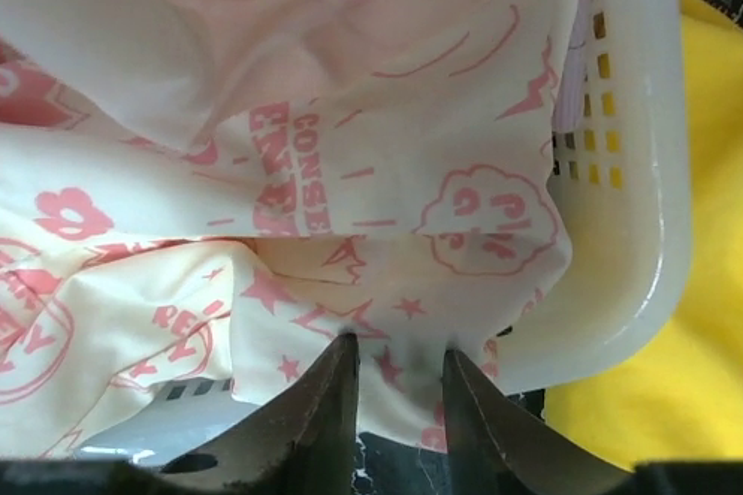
hand lateral shift for the white basket at (x=622, y=184) - right 2.3 inches
remaining stroke from the gripper tips to the white basket at (x=622, y=184) - 1.4 inches
